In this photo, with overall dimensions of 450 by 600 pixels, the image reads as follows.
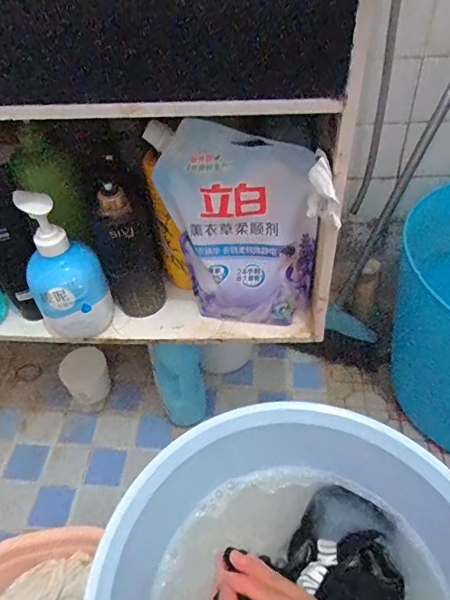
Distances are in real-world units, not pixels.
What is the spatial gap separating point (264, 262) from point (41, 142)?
0.973 feet

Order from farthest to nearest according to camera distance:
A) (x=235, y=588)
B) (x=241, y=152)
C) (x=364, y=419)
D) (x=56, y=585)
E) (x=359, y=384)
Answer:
(x=359, y=384)
(x=56, y=585)
(x=364, y=419)
(x=241, y=152)
(x=235, y=588)

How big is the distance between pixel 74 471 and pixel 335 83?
0.757 metres

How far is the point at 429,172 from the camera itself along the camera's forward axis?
0.860 m

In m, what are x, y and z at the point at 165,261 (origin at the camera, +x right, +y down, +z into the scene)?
(-0.081, -0.053, 0.613)

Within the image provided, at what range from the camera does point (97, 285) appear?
56.7 centimetres

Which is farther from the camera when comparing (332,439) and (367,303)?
(367,303)

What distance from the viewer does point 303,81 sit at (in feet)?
1.132

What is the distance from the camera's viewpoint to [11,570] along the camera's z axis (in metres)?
0.640

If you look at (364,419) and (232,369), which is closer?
(364,419)

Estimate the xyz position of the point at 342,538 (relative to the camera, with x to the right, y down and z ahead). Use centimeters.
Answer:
(13.6, 27.4, 51.3)

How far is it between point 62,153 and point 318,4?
1.132ft

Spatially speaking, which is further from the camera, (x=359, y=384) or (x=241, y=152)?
(x=359, y=384)

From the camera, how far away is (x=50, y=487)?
78.8 cm

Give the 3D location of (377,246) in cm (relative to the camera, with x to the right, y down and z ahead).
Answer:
(32.8, -11.5, 96.0)

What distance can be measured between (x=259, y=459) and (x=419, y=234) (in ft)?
1.924

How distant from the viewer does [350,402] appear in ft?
2.987

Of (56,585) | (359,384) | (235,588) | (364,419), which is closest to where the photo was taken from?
(235,588)

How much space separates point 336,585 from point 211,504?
0.162 m

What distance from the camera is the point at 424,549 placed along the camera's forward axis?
49.3 centimetres

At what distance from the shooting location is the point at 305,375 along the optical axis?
95.0cm

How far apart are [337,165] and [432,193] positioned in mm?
583

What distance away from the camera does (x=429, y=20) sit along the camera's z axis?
69.8 cm
